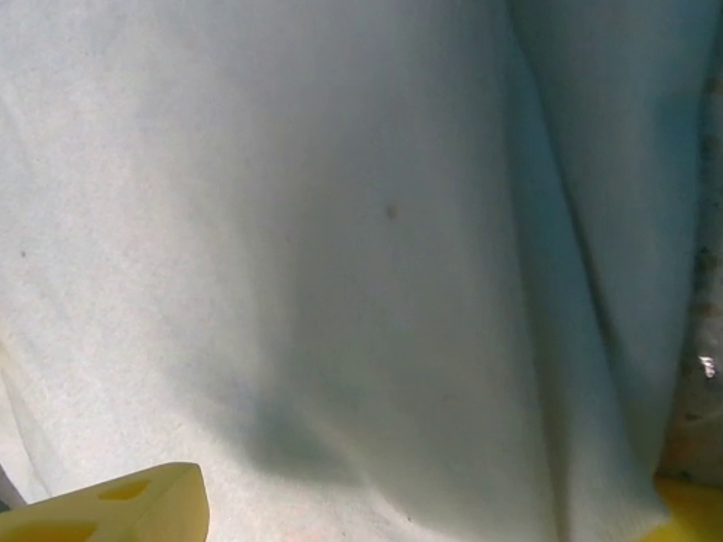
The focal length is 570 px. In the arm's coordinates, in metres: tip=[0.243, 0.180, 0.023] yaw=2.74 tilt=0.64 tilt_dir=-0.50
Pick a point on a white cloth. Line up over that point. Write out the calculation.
White cloth: pixel (223, 195)
Spot straight below the gripper: (449, 441)
Error right in the image: about -0.055 m
Error up in the image: about 0.037 m
Image right, in the arm's axes = (cos(yaw), sin(yaw)) = (cos(2.74), sin(2.74)) = (-0.920, 0.391)
Image up, in the arm's axes = (-sin(yaw), cos(yaw)) = (-0.391, -0.920)
Move = error right * image right + error up * image up = -0.055 * (-0.920, 0.391) + 0.037 * (-0.391, -0.920) = (0.036, -0.056) m
Goal = tip + move = (0.243, 0.180) + (0.036, -0.056) = (0.279, 0.124) m
Distance to move = sqrt(0.036^2 + (-0.056)^2) = 0.067 m
Lined up to begin with (within 0.02 m)? 0.067 >= 0.02, so no
